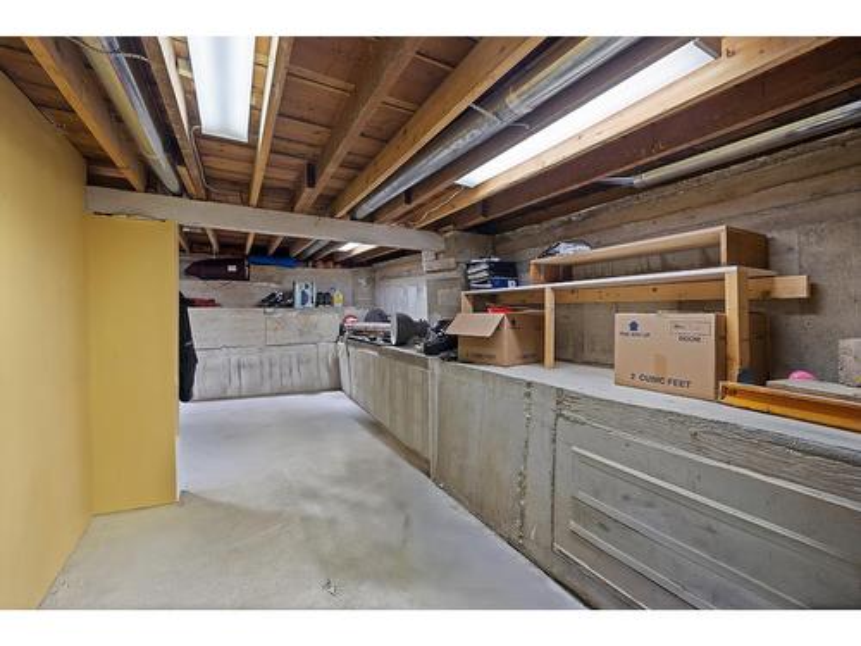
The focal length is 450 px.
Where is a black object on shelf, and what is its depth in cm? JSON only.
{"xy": [221, 269], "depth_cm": 476.8}
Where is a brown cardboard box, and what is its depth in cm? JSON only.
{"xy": [681, 352], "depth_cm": 145.2}
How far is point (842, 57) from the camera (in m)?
1.258
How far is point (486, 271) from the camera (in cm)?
266.3
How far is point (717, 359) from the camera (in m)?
1.372
